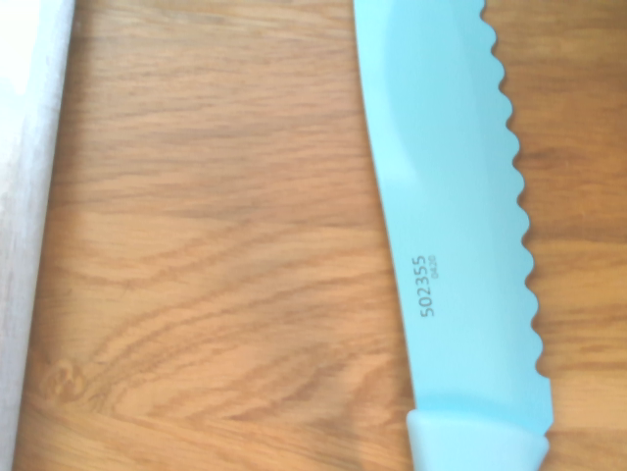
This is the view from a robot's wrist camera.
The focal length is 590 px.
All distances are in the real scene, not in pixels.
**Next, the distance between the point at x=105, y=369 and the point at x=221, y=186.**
52 mm.

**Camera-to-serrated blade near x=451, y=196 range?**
146 mm.

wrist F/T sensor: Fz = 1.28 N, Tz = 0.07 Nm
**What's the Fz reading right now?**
Fz is reading 1.28 N.

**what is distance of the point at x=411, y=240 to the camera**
144 mm.

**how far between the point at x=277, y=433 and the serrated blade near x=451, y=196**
70 mm.

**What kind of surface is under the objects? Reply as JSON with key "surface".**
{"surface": "wood-grain, brown"}

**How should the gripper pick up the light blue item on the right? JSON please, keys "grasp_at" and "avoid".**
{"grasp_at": "handle", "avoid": "serrated edge"}

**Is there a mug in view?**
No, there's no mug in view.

